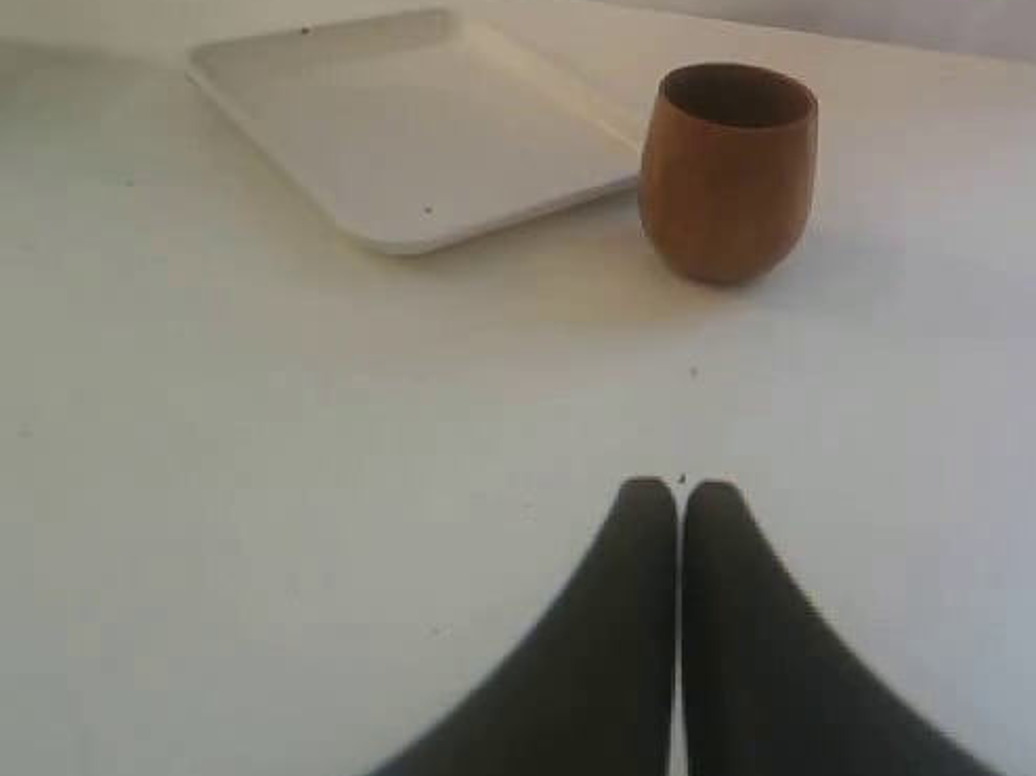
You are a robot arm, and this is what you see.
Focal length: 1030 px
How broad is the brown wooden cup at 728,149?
7.1 cm
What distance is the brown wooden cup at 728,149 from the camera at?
39.6 cm
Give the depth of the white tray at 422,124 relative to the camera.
54.0 cm
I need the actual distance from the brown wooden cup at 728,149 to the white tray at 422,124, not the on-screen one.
21.2 cm
